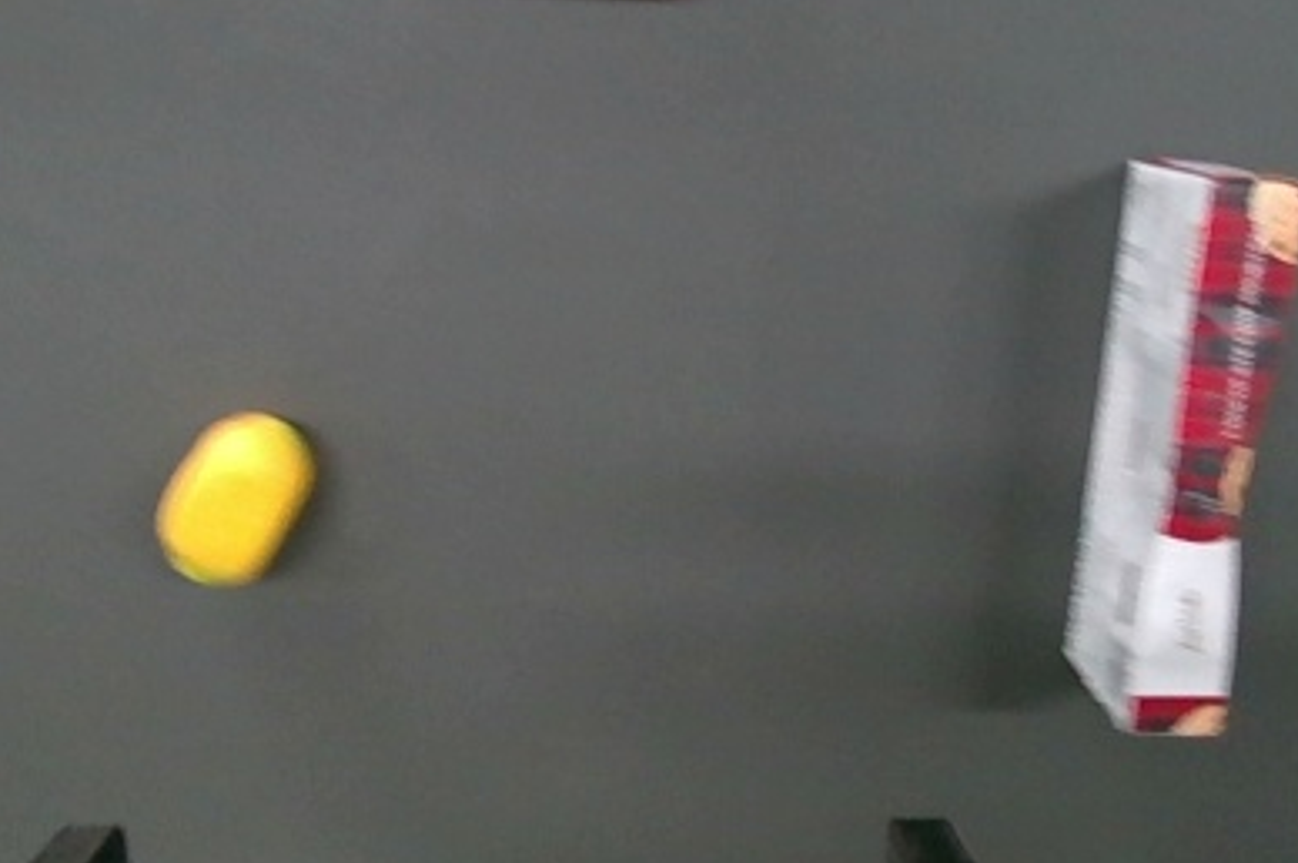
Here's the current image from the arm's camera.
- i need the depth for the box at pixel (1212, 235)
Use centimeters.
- approximately 49.3 centimeters
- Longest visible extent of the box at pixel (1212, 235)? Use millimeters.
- approximately 233 millimeters
